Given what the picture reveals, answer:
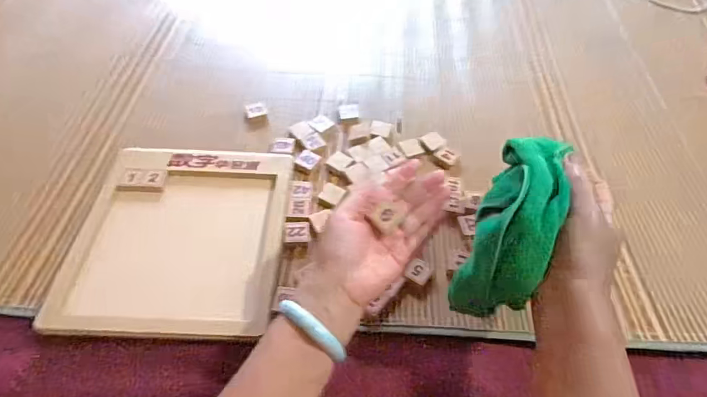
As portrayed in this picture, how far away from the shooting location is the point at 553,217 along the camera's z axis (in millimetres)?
339

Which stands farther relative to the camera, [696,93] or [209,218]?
[696,93]

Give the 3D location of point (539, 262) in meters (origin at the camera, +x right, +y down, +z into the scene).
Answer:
(0.146, 0.050, 0.343)

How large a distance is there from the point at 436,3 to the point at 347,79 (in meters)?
0.308

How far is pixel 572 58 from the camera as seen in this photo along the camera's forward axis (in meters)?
0.754

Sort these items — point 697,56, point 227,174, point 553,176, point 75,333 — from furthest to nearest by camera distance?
point 697,56
point 227,174
point 75,333
point 553,176

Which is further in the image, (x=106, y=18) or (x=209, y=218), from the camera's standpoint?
(x=106, y=18)

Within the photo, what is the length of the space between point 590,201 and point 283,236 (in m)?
0.321

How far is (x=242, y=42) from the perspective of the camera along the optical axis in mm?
807

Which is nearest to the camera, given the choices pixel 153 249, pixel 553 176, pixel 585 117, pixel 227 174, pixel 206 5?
pixel 553 176

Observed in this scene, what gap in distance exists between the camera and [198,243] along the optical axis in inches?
20.11

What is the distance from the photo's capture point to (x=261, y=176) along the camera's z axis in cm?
57.0

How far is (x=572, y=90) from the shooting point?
27.88 inches

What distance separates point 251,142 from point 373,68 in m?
0.280

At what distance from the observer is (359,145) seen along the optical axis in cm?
61.0

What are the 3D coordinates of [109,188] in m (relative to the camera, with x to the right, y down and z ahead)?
(-0.303, -0.013, 0.541)

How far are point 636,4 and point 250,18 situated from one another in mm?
780

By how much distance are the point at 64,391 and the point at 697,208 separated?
2.429 ft

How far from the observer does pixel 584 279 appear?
332 millimetres

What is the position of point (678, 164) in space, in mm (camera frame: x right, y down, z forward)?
(438, -46, 587)

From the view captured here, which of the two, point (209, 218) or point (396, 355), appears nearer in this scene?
point (396, 355)

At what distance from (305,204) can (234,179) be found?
0.107m

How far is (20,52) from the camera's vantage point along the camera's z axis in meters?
0.670
